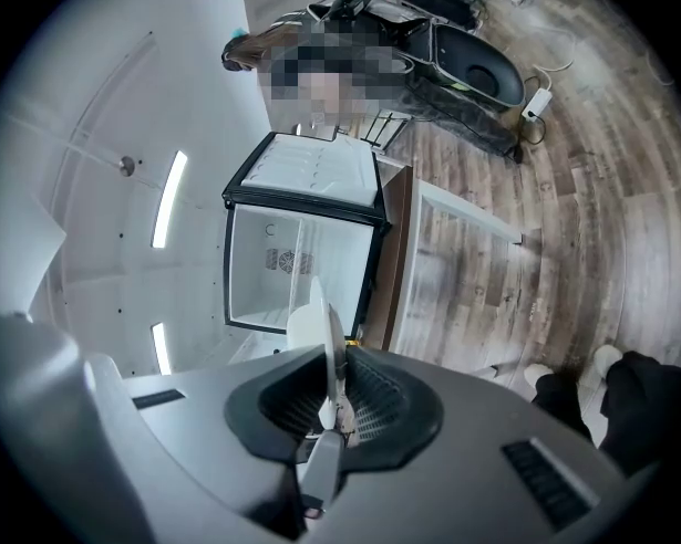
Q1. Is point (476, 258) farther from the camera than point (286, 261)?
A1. yes

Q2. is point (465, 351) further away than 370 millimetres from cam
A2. yes

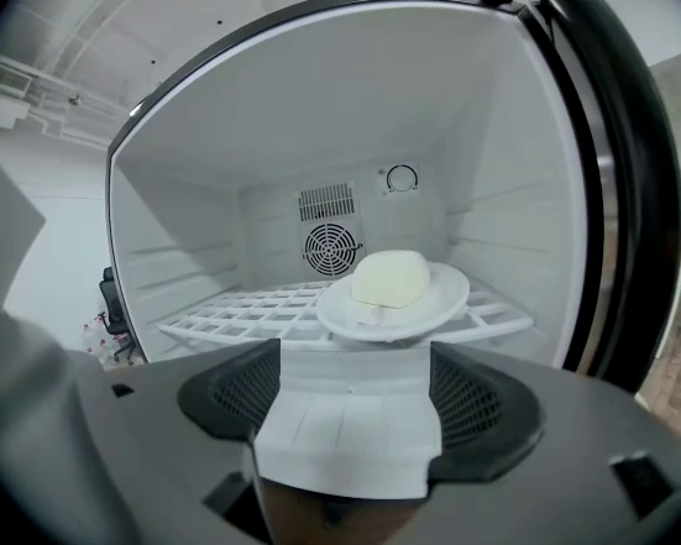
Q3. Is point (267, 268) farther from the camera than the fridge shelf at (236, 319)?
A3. yes

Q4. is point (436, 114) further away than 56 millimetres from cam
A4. yes

